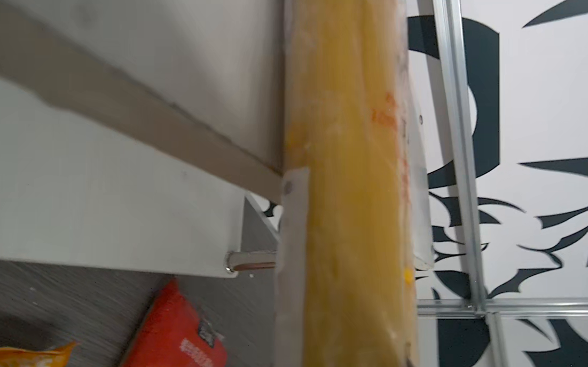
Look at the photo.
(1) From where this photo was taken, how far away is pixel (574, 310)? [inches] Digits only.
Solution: 31.4
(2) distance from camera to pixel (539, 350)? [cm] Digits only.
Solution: 79.8
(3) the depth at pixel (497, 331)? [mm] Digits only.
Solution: 848
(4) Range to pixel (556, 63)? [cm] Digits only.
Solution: 42.7
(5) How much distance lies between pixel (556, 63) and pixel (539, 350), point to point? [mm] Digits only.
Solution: 684
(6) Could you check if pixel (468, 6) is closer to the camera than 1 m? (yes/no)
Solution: yes
